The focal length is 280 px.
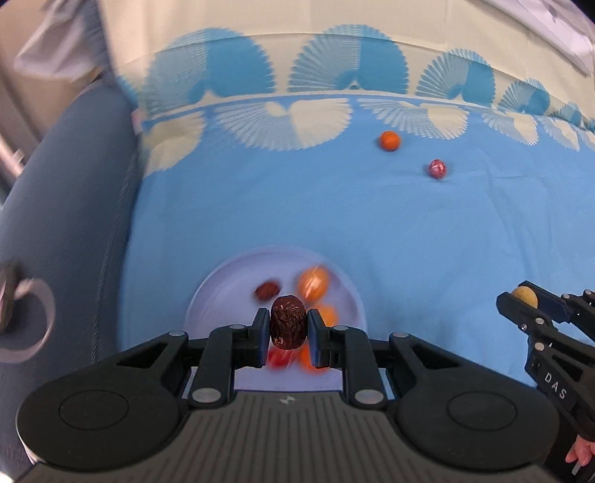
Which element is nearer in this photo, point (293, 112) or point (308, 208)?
point (308, 208)

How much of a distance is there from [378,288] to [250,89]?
457 millimetres

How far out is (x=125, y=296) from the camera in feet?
1.085

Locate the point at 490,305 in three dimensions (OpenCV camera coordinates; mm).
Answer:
(277, 80, 304)

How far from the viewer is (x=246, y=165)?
46.3 cm

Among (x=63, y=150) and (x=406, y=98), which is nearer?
(x=63, y=150)

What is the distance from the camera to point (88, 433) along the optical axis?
0.119ft

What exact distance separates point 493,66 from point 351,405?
84.6 centimetres

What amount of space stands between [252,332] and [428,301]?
28.9 centimetres

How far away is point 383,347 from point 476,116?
0.708m

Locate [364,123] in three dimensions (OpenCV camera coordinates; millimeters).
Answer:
(150, -254, 508)

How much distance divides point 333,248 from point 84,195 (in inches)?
14.14

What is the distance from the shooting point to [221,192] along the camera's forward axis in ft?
1.423

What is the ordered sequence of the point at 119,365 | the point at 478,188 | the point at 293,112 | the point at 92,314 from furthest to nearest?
the point at 293,112, the point at 478,188, the point at 92,314, the point at 119,365

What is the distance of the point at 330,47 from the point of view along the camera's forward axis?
45.1 cm

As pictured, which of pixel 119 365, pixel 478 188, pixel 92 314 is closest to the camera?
pixel 119 365

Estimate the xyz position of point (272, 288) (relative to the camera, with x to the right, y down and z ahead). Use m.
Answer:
(-0.022, 0.048, 0.325)

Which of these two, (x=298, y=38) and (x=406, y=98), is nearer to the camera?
(x=298, y=38)

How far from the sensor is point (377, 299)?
1.076ft

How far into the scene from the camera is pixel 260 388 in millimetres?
274

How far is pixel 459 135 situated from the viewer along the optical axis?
0.488 m

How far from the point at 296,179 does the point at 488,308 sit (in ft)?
1.160

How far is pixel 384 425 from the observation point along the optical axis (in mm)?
49
